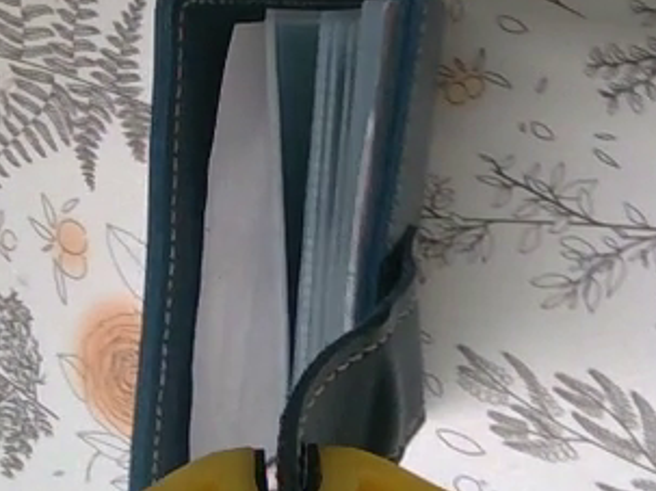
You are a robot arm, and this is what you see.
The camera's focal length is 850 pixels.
Query: What's the distance from my viewpoint to the pale sheet at (239, 262) (cm)?
Result: 13.0cm
Query: Is the card holder at (291, 219) nearer to the camera than the surface at (31, 182), or the other way round?
Result: The card holder at (291, 219)
Query: Guess how far the surface at (654, 297) is from the lens. Report lengths in cm.
Result: 18.1cm
Query: Looking at this photo, what's the depth of the surface at (334, 50) (cm)?
Result: 12.1cm
Query: what is distance of the surface at (83, 431) to the camera
Report lengths in cm.
Result: 25.2cm
Query: Hey, which is nearer the camera, the surface at (563, 169) or the surface at (204, 200)?
Result: The surface at (204, 200)
